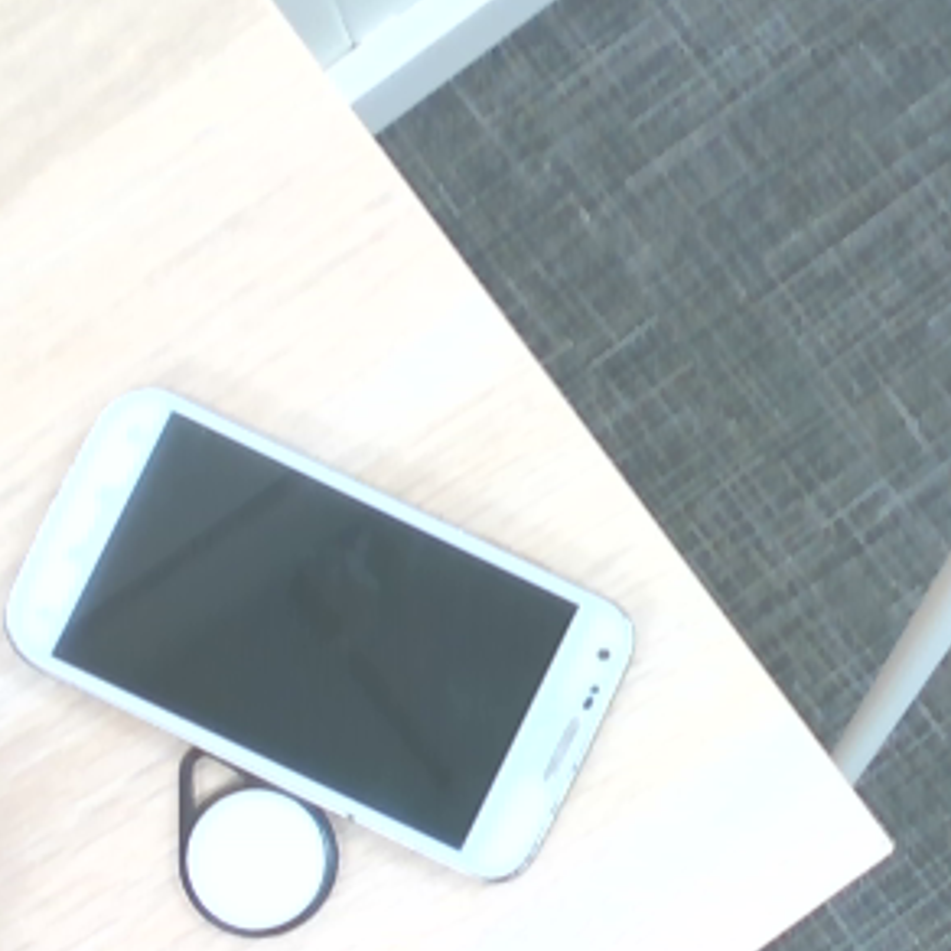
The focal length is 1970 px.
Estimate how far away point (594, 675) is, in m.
0.431
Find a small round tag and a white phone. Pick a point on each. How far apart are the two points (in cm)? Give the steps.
Small round tag: at (258, 858), depth ≈ 43.7 cm
White phone: at (324, 633), depth ≈ 43.2 cm
Difference across the image ≈ 5.2 cm
Depth difference = 43.7 - 43.2 = 0.5 cm
Straight-line distance = √(difference across the image² + depth difference²) = √(5.2² + 0.5²) = 5.2 cm
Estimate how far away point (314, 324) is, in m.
0.442
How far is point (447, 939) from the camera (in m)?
0.439
